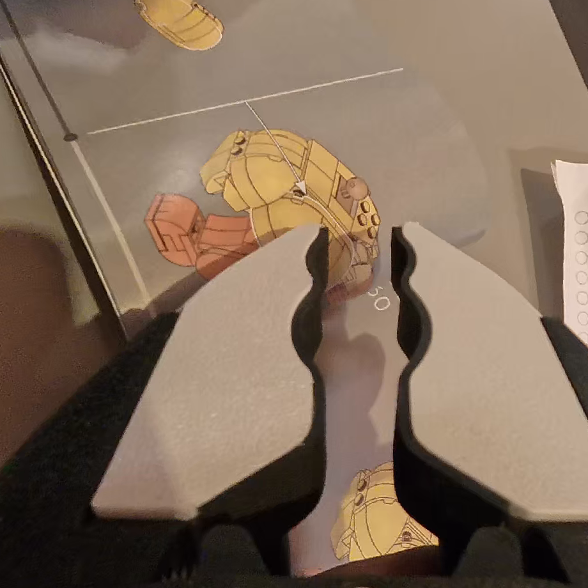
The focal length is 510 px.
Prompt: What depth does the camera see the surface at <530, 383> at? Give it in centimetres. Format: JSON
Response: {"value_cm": 7.8}

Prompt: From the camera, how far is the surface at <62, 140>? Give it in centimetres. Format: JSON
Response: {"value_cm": 14.0}

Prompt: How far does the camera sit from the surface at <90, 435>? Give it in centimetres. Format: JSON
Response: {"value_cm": 7.7}

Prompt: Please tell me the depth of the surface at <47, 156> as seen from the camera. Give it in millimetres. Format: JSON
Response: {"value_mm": 139}

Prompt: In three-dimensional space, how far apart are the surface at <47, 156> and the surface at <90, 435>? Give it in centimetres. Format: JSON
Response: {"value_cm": 8.9}

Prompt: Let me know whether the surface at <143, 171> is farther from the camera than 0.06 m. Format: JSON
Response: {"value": true}

